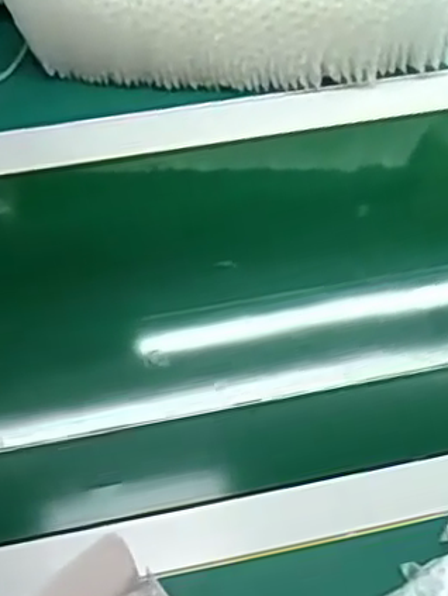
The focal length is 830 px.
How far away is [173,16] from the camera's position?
26.91 inches

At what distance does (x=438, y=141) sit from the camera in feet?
3.647

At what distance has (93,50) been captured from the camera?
71.2 centimetres

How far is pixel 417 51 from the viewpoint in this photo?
72.4cm

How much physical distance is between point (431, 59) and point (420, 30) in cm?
3.4

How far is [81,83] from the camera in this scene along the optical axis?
754mm

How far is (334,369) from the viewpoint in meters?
0.627

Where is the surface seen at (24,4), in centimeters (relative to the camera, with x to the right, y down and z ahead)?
(-15.4, -22.6, 68.7)

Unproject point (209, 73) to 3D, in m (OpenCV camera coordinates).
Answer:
(-0.011, -0.187, 0.729)

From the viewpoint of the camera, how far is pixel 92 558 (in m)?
0.337

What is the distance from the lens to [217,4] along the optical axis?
67.5 cm

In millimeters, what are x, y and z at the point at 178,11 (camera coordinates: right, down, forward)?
(-34, -221, 680)

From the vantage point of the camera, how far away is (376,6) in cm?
67.3

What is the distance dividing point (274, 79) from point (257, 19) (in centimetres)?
6.0
